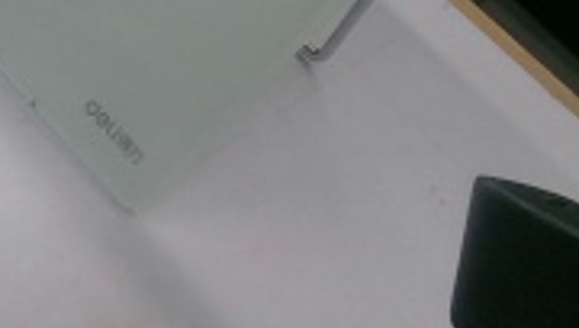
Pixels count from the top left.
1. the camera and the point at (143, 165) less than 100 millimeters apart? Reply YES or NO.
NO
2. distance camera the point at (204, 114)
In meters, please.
I'd say 0.181 meters.
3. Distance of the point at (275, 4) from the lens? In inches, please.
About 6.9 inches from the camera.
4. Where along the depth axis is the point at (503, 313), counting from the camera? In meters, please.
About 0.101 meters.
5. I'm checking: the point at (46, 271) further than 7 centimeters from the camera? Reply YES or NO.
YES
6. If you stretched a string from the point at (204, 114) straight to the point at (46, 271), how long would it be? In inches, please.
My estimate is 2.2 inches.
